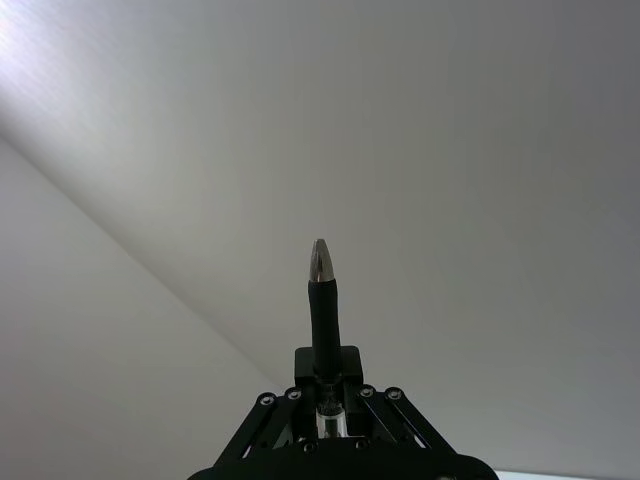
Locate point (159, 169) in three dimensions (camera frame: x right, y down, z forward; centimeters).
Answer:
(-19.2, -8.7, 47.9)

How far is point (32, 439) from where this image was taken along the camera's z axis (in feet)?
2.261

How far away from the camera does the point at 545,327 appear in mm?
290

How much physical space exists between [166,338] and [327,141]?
26.71 inches

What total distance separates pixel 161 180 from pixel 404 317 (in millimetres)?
340

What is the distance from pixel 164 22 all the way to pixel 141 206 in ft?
1.212

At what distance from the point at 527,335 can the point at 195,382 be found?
26.72 inches

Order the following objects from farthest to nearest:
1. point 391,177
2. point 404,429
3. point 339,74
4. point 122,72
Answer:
point 122,72 → point 391,177 → point 339,74 → point 404,429

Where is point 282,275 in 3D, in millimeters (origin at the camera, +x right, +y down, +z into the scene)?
(-42, 43, 480)

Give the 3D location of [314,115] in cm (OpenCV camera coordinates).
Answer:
(-0.2, -8.6, 27.0)

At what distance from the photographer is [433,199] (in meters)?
0.264

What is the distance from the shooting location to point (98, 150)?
55.8 cm

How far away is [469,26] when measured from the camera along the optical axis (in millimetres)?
180

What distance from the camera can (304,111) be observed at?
272mm

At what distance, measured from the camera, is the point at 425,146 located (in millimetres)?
239

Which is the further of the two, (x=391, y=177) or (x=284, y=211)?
(x=284, y=211)

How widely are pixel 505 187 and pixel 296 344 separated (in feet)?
1.482

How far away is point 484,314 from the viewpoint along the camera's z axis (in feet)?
1.048

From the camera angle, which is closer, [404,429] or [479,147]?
[404,429]

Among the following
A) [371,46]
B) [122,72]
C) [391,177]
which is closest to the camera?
[371,46]

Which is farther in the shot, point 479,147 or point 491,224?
point 491,224

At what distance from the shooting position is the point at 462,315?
0.336 meters

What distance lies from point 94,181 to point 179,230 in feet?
0.699
